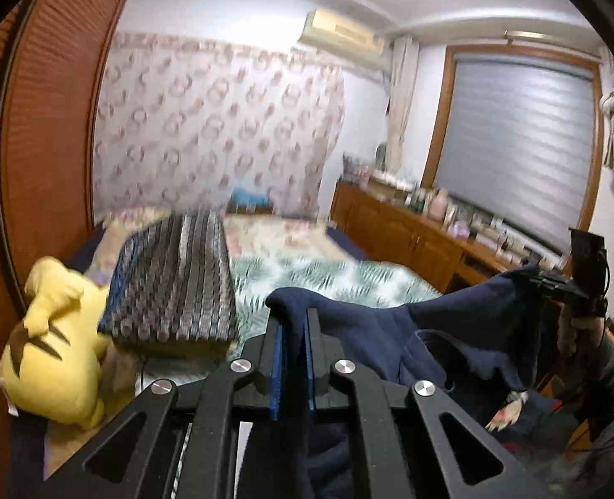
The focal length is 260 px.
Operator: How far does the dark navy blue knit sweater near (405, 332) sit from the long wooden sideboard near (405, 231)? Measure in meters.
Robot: 1.76 meters
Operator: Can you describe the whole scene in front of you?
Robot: I see a bedroom with a bed, a patterned curtain on the far wall, and a long wooden cabinet with many items on top beneath a window with a closed blind. A yellow plush toy sits on the left next to something covered in dark patterned fabric. In front of me, a dark navy piece of fabric is stretched out between my gripper and another gripper on the right.
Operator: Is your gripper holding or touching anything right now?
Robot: Yes, my gripper appears to be holding part of a dark navy piece of fabric.
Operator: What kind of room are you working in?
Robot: I'm in a bedroom, beside a bed with patterned bedding.
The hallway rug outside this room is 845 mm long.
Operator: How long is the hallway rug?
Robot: 845 mm
